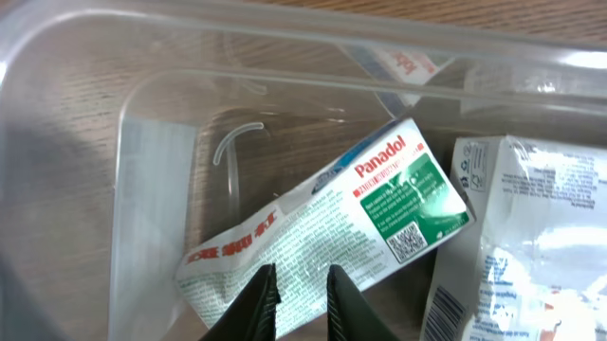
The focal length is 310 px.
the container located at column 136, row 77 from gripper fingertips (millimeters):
130
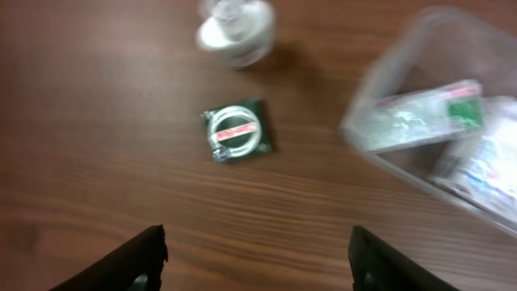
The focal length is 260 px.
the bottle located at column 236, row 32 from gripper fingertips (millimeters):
167
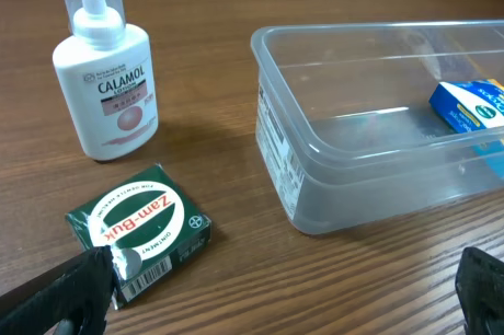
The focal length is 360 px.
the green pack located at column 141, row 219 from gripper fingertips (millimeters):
149
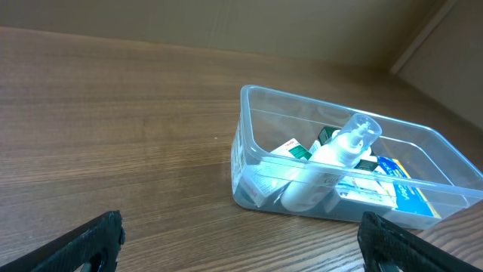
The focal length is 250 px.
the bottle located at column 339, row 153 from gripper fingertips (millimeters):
195
